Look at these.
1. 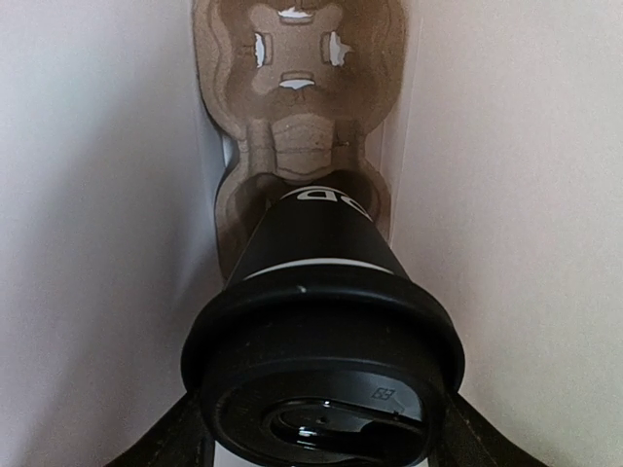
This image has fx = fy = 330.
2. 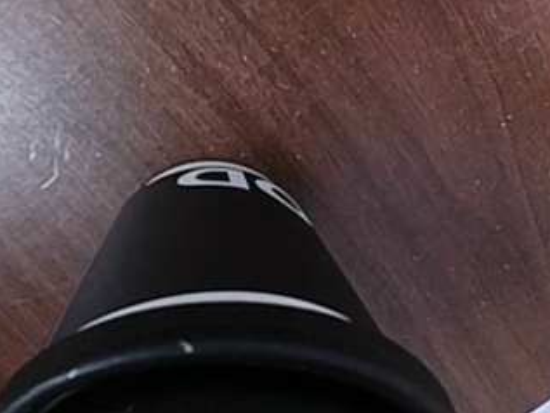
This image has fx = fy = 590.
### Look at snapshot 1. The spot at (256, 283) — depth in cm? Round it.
roughly 8cm

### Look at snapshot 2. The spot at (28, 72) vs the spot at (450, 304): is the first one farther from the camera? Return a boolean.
false

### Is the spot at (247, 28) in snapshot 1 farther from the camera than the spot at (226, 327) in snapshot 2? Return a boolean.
true

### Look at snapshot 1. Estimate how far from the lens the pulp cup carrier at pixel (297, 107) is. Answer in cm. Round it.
roughly 19cm

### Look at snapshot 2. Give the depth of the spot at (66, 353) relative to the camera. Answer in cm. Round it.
roughly 7cm

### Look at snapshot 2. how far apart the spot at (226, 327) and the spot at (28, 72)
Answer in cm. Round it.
roughly 12cm

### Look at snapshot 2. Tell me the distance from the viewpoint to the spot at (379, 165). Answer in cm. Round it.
roughly 18cm

